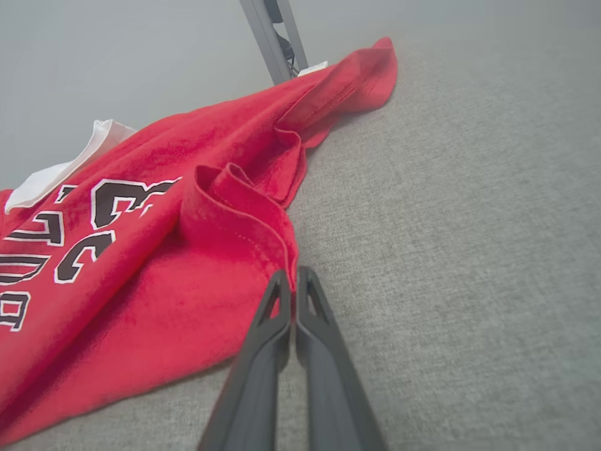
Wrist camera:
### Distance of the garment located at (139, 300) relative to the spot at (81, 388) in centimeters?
Roughly 4 cm

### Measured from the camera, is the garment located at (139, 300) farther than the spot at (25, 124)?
Nope

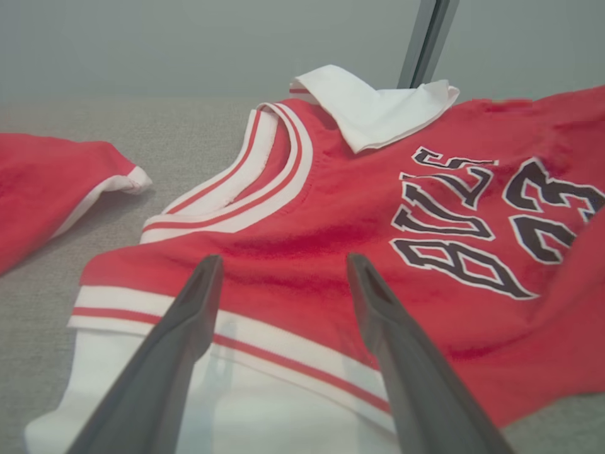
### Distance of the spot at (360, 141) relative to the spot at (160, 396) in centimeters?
Roughly 20 cm

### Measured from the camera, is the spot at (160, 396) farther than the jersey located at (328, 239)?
Nope

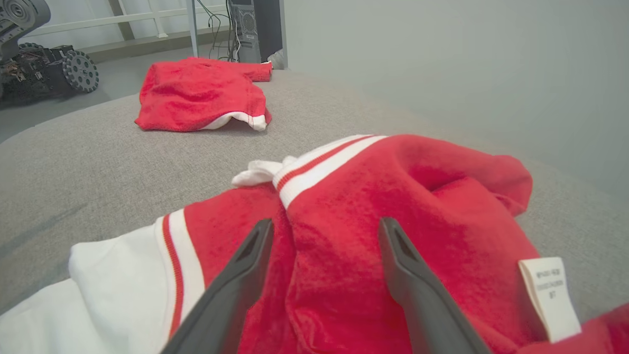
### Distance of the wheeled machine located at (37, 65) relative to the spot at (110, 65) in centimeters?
Roughly 46 cm

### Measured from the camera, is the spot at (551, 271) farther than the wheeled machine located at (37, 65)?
Nope

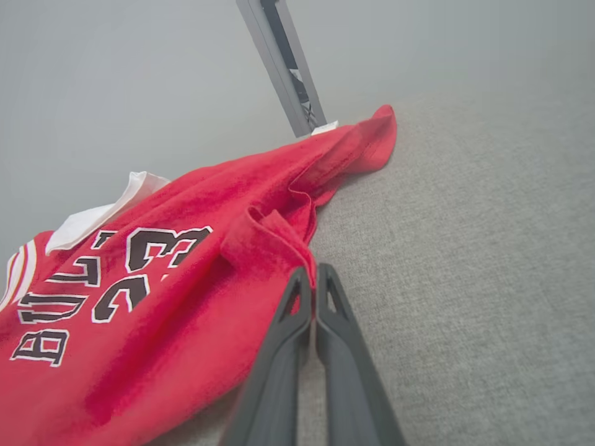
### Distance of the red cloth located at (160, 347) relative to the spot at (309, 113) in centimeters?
Roughly 55 cm

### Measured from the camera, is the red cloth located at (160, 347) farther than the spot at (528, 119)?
Nope

